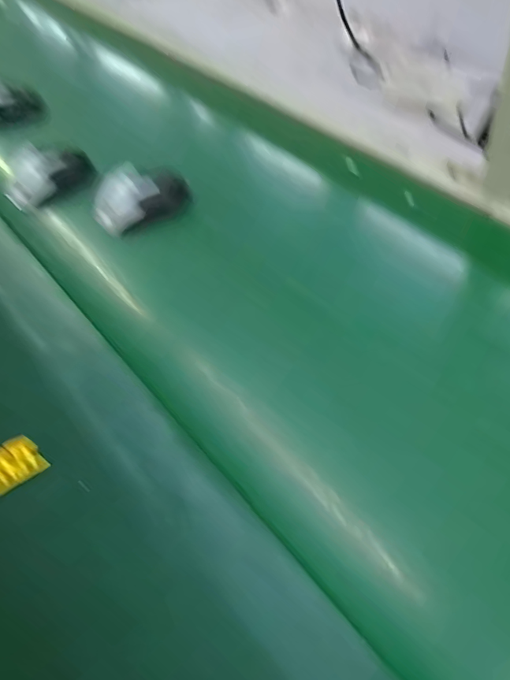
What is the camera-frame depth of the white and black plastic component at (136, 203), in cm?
58.5
